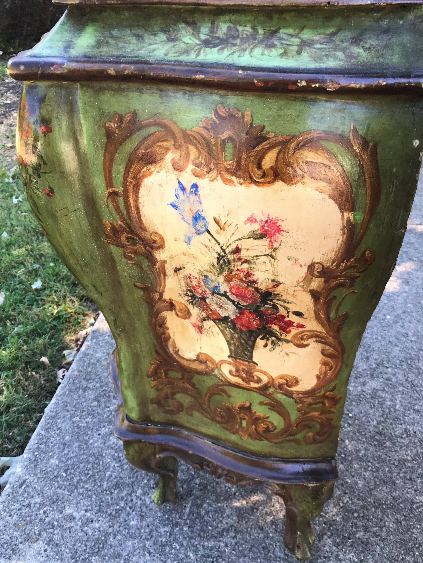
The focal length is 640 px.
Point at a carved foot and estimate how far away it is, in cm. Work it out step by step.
Position in the image: (156, 466)
Edges: (135, 441), (177, 501)
Size in pixels = sqrt((177 - 135)^2 + (501 - 441)^2) = 73 px
Real size ≈ 10.5 cm
Depth = focal length * real size / size in pixels = 640 * 10.5 / 73 = 92.1 cm
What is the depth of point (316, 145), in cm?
55.1
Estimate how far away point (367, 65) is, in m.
0.526
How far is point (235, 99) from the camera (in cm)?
55.6
